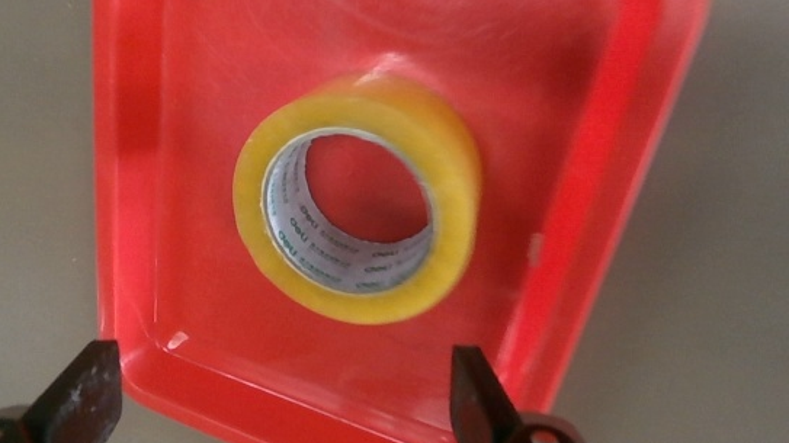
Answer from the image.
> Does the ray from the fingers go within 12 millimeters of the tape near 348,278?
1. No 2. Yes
1
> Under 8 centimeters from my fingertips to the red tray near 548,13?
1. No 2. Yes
1
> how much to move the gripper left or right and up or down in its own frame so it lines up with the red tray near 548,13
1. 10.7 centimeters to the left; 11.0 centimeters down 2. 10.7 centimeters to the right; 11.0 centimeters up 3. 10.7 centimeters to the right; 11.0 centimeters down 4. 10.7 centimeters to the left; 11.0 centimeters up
2
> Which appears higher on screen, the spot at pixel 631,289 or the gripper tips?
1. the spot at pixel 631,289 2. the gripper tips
1
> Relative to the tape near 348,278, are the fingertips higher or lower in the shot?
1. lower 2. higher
1
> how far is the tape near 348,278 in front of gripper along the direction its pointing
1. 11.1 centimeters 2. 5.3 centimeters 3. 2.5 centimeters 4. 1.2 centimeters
1
